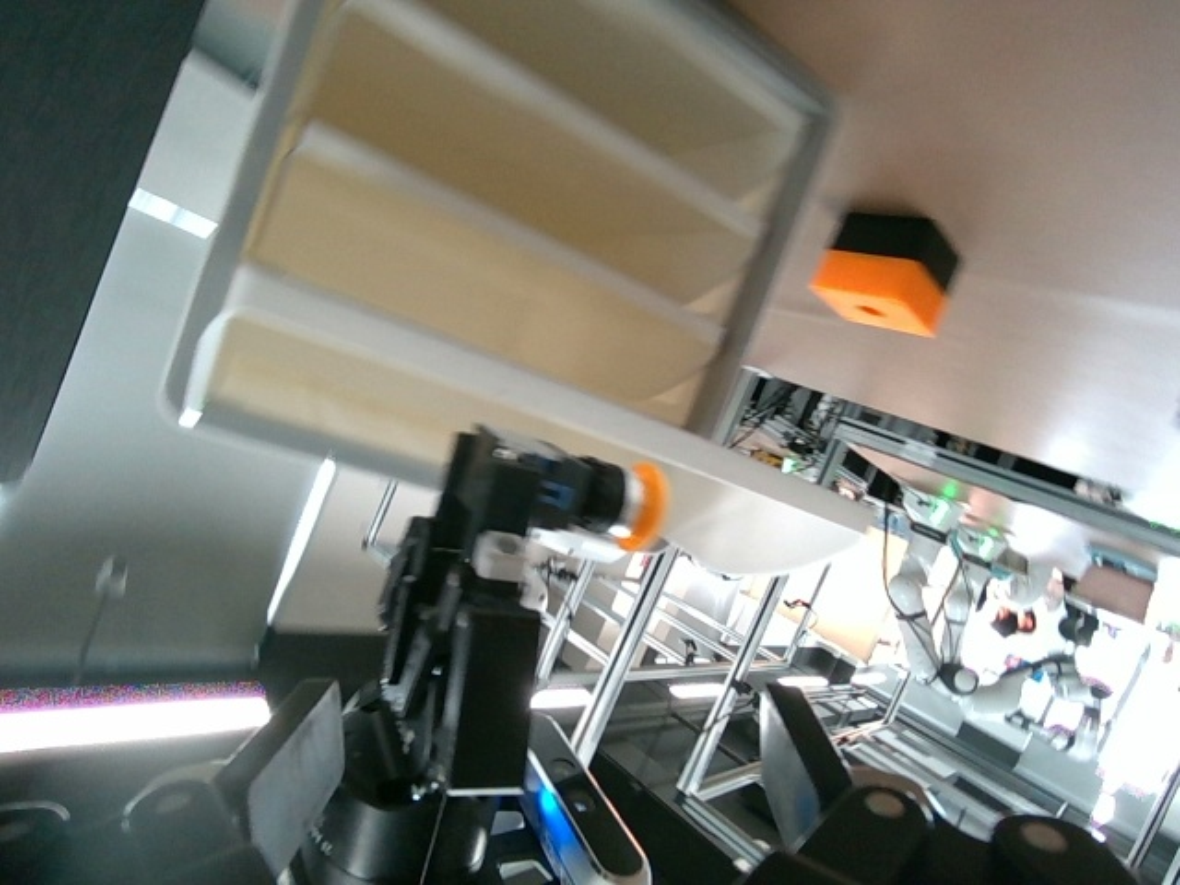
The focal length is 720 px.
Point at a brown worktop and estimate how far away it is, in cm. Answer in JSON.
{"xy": [1033, 166], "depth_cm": 39.7}
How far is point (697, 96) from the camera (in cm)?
42.3
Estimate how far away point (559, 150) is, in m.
0.382
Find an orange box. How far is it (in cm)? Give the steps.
Position in the image: (882, 273)
Edges: (829, 247), (948, 291)
Apparent size = sqrt((948 - 829)^2 + (291 - 247)^2) = 127 px
Actual size ≈ 9.8 cm
Depth = focal length * actual size / apparent size = 720 * 9.8 / 127 = 55.6 cm
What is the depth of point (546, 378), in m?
0.364
